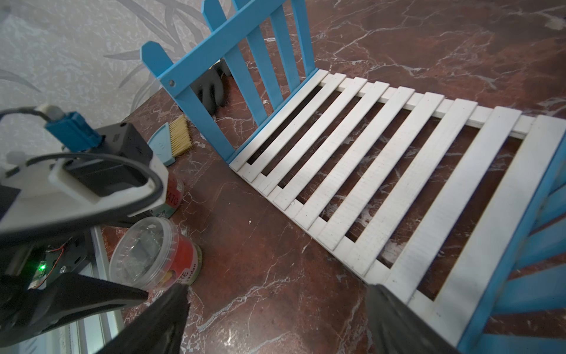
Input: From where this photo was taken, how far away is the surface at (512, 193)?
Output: 6.3 in
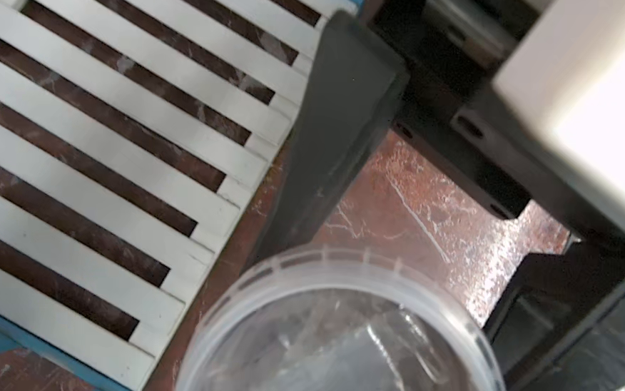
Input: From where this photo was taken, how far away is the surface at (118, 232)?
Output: 12.2 in
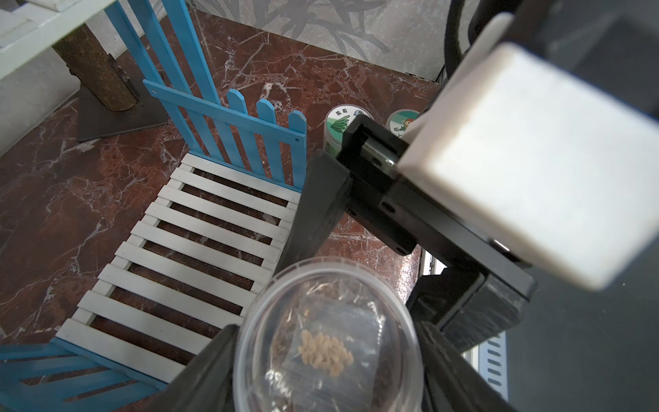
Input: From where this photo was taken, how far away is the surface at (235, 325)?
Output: 3.5 in
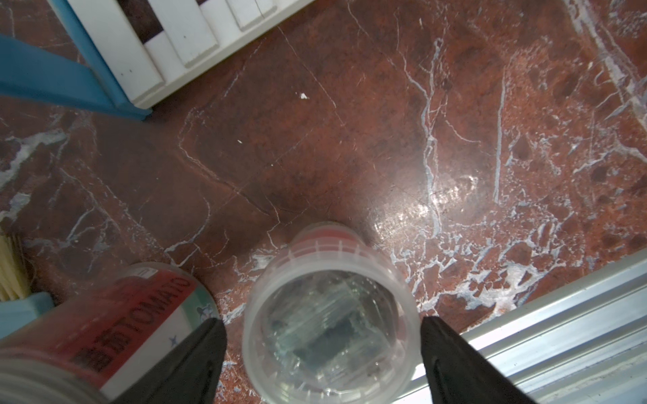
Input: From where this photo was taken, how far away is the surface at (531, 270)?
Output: 5.9 in
